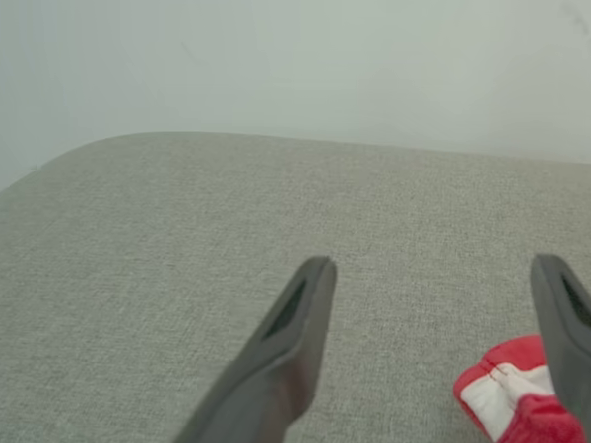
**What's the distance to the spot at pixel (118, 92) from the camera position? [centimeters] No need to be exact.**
64 cm

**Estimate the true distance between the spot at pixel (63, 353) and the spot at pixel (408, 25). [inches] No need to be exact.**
16 in

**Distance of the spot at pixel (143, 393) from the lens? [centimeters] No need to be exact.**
22 cm

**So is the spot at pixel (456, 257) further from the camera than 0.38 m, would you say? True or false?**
false

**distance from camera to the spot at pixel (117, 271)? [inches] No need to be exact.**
11 in

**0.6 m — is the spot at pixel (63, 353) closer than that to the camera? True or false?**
true

